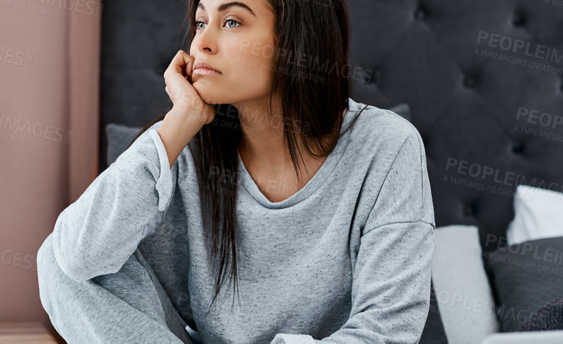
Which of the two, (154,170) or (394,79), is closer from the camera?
(154,170)

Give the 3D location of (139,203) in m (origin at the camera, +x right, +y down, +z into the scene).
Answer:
(-0.20, 0.05, 1.26)

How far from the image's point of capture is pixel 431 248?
4.33 ft

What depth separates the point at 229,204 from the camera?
1.38 m

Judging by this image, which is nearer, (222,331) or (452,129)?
(222,331)

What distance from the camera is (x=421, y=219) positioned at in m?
1.32

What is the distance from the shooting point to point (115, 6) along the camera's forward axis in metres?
2.14

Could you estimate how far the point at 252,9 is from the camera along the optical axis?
1.36 meters

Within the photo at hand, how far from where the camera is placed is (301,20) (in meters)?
1.37

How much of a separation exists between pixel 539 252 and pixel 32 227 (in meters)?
1.21

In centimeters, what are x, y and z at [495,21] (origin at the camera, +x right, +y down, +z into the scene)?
(55, -39, 236)

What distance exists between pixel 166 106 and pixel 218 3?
2.66 feet

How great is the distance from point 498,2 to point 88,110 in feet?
3.60

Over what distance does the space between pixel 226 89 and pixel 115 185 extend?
0.77 ft

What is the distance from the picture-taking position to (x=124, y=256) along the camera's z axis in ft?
4.08

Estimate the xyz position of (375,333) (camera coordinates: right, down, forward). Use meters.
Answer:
(0.13, 0.22, 1.19)

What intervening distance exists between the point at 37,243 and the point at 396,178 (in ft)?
3.76

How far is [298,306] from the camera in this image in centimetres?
132

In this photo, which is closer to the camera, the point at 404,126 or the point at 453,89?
the point at 404,126

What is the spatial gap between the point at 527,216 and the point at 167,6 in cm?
104

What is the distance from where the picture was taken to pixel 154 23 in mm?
2160
